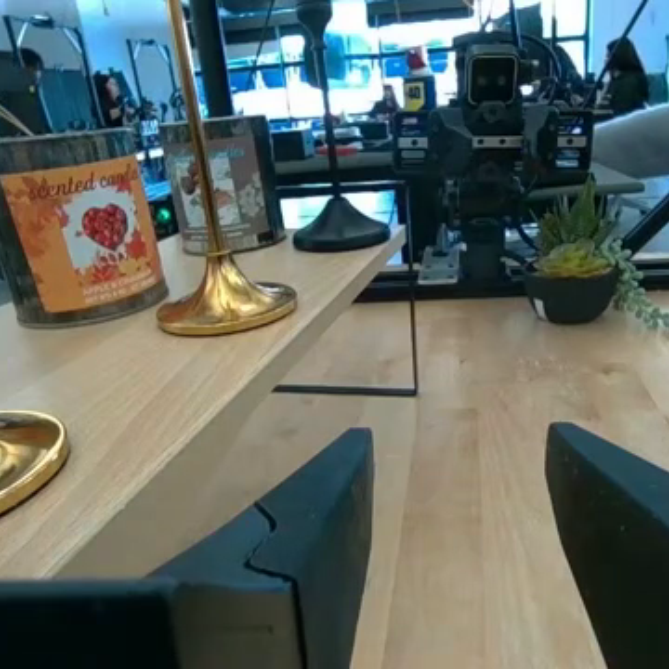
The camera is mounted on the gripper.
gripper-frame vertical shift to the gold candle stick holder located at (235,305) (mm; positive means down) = 23
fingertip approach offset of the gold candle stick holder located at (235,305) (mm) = 166
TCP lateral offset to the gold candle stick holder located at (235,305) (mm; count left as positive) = 85
